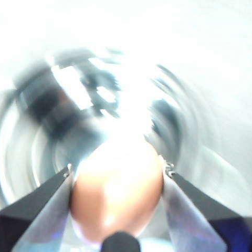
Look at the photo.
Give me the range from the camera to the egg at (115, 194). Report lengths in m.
0.11 m

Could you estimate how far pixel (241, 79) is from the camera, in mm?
412 mm

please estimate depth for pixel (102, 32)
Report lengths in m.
0.46 m

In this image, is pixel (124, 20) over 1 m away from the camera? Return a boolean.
False

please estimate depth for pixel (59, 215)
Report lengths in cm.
11 cm

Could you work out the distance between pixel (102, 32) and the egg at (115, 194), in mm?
411 mm

